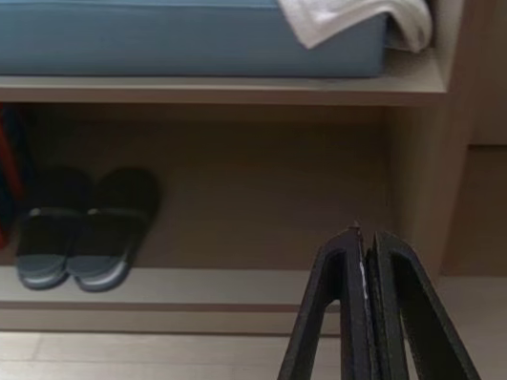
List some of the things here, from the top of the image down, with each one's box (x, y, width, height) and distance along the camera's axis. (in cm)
- black slipper: [15, 167, 76, 123]; 102.0 cm
- black slipper: [67, 168, 93, 124]; 103.6 cm

